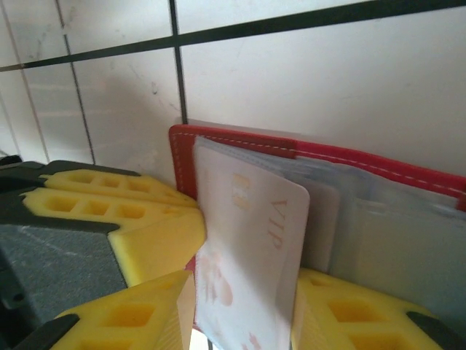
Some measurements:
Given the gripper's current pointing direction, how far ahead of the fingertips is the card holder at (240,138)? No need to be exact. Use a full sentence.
Counting only the direction the gripper points, the card holder at (240,138) is ahead of the jaw tips by 3 cm.
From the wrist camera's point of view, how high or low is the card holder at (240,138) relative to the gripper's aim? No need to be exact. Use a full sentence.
Relative to where the jaws point in the wrist view, the card holder at (240,138) is 4 cm up.
